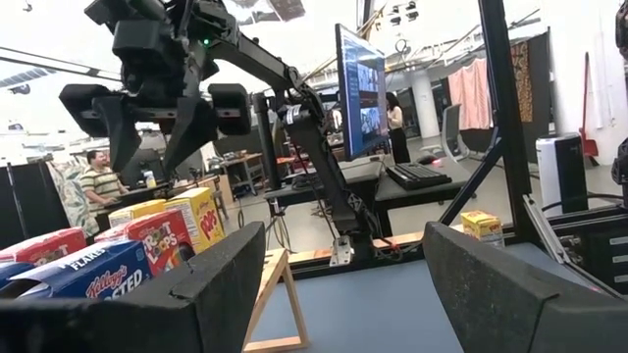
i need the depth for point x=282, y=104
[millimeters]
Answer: About 623 mm
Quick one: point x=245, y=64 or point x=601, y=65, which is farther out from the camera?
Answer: Point x=601, y=65
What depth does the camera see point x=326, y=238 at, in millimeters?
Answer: About 3234 mm
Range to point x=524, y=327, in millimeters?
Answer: About 62 mm
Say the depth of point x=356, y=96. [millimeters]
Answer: About 1096 mm
